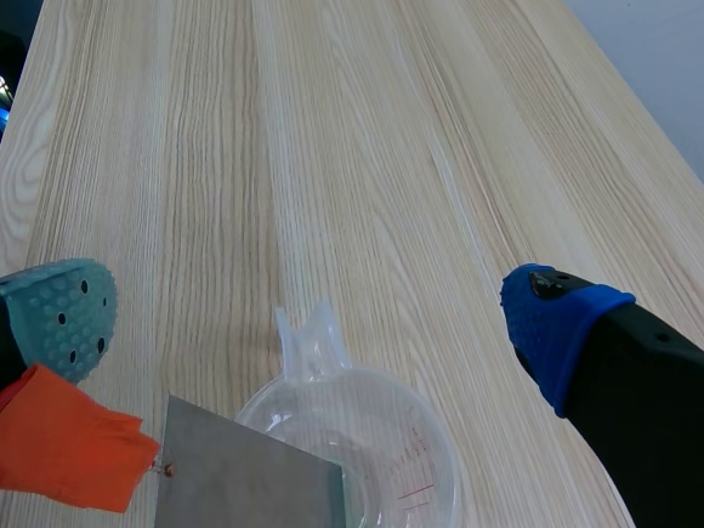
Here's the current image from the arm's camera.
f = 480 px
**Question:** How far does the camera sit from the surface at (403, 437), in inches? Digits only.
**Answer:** 8.6

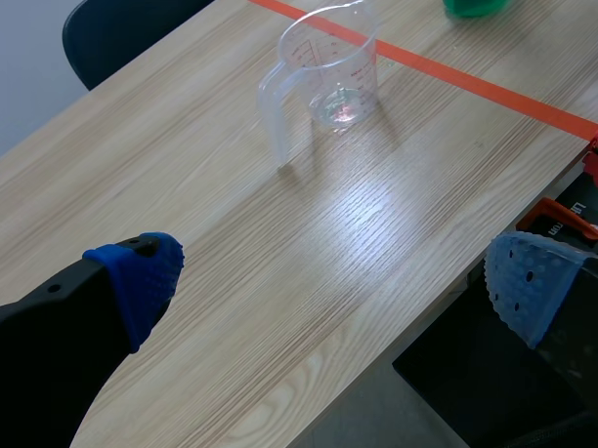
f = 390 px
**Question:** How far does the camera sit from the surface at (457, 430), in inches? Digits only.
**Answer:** 16.7

